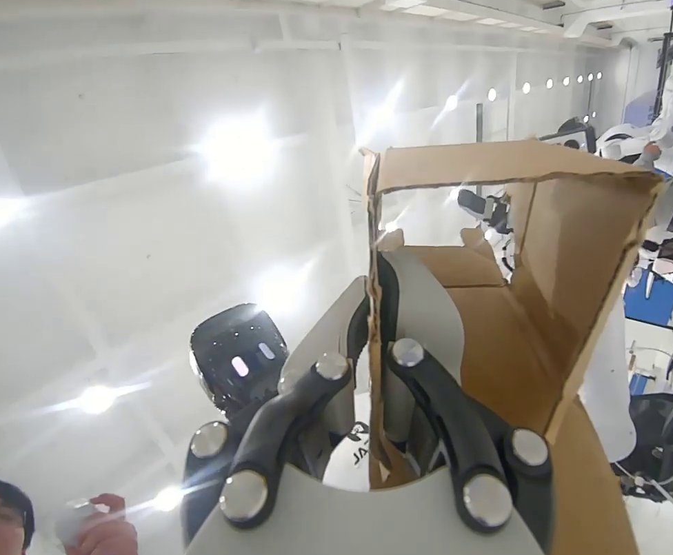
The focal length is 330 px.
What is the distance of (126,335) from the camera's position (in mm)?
3119

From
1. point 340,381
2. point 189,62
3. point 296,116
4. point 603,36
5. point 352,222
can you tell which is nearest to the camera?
point 340,381

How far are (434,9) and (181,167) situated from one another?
3841 millimetres

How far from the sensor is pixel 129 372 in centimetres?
318.4

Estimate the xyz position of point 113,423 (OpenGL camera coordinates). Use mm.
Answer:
(-2128, -1394, -3175)

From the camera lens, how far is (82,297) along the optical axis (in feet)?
9.431

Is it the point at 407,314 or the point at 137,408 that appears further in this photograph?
the point at 137,408

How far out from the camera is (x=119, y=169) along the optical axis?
281.4 centimetres

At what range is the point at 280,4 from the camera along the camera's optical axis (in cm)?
323.2

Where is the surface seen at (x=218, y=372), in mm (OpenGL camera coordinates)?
(-203, -165, -593)

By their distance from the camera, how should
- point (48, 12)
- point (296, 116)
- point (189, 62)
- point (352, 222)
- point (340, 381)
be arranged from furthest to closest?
point (352, 222) > point (296, 116) > point (189, 62) > point (48, 12) > point (340, 381)

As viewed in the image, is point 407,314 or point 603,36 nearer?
point 407,314

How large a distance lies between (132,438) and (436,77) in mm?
5880

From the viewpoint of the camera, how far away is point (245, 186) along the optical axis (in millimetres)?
3464

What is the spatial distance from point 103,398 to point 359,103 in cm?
422.3

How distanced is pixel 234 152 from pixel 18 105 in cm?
168.7

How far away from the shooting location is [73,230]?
274.8cm

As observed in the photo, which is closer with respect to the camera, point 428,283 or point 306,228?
point 428,283

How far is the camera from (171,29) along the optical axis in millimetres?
2753

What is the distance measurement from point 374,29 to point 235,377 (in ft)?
15.418

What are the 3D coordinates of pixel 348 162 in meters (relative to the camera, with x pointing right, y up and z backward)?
(0.193, 1.464, -4.069)

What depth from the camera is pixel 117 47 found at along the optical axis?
8.451 ft

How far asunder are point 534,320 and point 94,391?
3841mm
